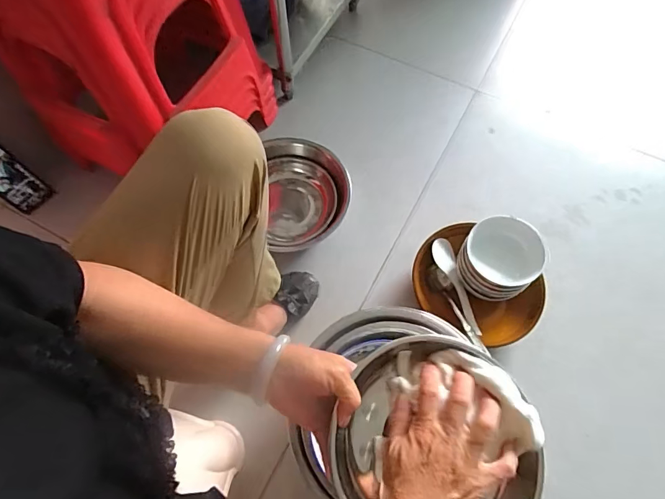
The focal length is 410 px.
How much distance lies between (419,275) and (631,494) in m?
0.503

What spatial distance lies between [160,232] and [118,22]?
328 mm

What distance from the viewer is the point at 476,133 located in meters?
1.021

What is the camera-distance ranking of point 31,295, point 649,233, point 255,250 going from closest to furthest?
point 31,295 < point 255,250 < point 649,233

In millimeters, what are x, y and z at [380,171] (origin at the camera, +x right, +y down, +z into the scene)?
(126, -204, 1085)

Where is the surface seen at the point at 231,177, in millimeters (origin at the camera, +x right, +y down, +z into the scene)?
(-109, -77, 442)

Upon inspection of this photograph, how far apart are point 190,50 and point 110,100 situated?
473 mm

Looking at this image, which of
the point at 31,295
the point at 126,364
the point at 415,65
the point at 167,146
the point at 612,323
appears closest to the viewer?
the point at 31,295

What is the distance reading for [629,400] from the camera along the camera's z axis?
0.757m

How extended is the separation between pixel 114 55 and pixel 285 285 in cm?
45.7

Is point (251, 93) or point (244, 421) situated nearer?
point (244, 421)

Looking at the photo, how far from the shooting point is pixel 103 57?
0.574 m

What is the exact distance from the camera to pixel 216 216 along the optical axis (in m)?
0.457

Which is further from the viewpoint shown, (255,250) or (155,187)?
(255,250)

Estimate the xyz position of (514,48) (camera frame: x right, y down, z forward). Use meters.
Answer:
(0.504, -0.557, 1.144)

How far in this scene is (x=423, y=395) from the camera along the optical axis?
1.320 ft

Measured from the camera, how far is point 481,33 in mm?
1185

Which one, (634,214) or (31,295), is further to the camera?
(634,214)

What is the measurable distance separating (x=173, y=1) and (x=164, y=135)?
362 millimetres

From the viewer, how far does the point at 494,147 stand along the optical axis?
992 mm

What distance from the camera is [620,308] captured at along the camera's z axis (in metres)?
0.814

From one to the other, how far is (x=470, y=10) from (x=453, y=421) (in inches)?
49.86

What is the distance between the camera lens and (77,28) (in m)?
0.544
